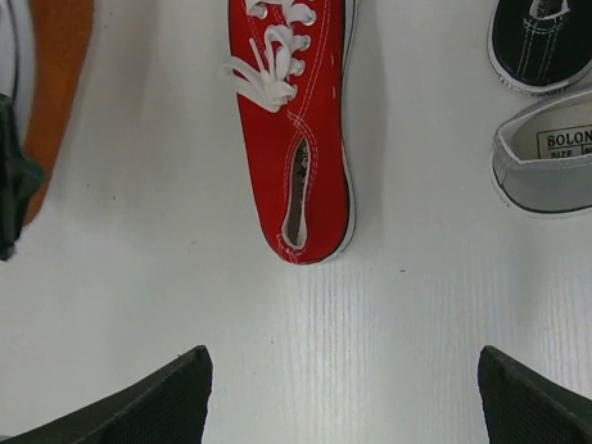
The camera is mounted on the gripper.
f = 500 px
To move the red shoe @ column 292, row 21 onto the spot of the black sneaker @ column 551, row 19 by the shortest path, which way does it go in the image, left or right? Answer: right
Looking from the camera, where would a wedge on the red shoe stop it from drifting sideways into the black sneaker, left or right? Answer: right
